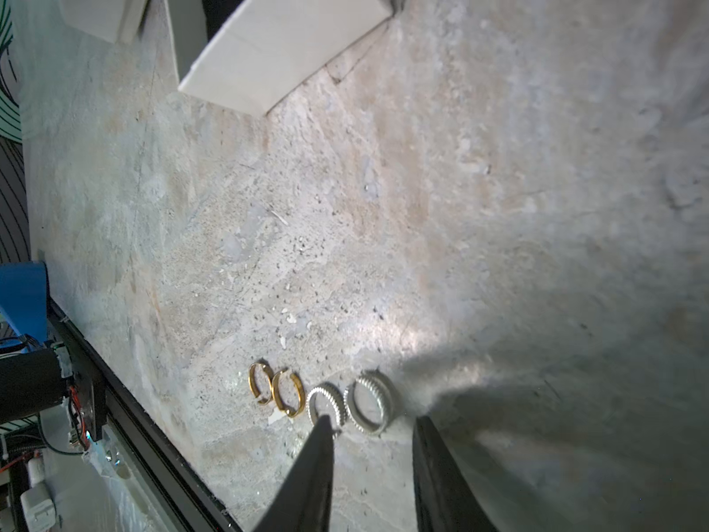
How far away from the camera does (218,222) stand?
0.552 ft

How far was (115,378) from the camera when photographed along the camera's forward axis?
0.999 ft

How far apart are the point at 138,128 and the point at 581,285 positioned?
27.5 centimetres

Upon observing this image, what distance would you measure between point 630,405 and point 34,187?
65.4cm

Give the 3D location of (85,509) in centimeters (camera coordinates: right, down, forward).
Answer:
(-35.7, 30.1, 41.9)

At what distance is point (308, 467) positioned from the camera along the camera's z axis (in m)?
0.073

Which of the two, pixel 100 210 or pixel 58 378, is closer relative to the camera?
pixel 100 210

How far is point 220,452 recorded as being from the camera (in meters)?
0.191

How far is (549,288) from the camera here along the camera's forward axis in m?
0.076

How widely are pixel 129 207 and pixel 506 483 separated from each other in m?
0.290

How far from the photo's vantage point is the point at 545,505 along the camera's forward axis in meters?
0.081

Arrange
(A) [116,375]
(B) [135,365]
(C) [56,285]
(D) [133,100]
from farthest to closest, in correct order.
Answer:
(C) [56,285] → (A) [116,375] → (B) [135,365] → (D) [133,100]

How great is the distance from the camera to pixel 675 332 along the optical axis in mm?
62

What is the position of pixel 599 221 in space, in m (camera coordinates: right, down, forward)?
(0.059, -0.010, 0.068)

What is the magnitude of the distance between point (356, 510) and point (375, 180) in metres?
0.124

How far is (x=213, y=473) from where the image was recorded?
7.81 inches

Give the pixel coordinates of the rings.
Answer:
(324, 397)

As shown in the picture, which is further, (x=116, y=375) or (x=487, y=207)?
(x=116, y=375)
